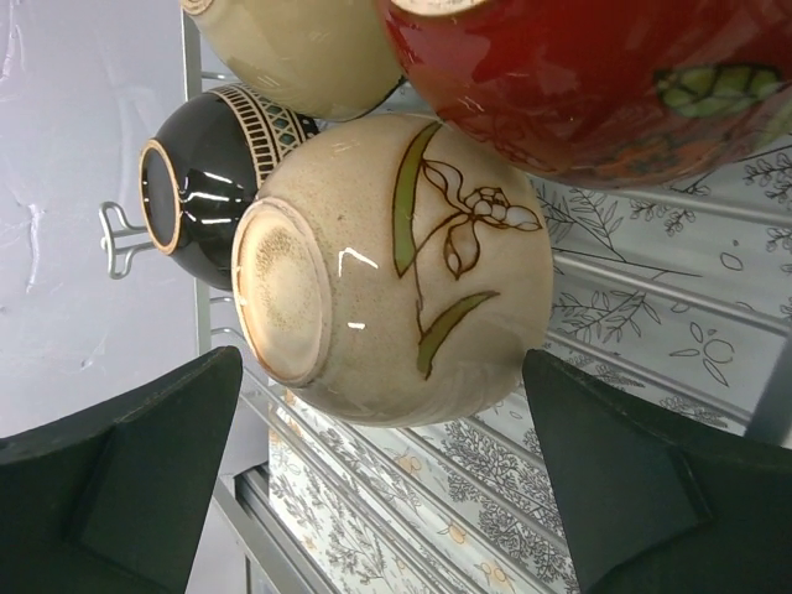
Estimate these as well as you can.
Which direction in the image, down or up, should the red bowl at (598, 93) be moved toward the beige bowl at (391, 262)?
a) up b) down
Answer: b
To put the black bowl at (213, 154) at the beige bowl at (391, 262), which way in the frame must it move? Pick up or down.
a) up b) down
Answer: b
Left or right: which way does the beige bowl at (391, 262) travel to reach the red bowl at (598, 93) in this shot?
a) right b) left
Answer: a
